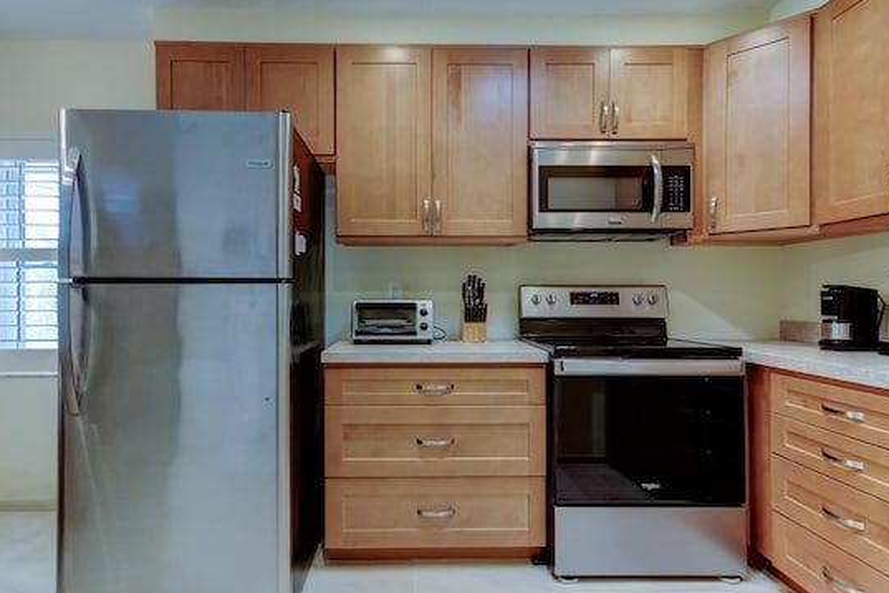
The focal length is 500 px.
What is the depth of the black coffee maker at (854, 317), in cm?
193.6
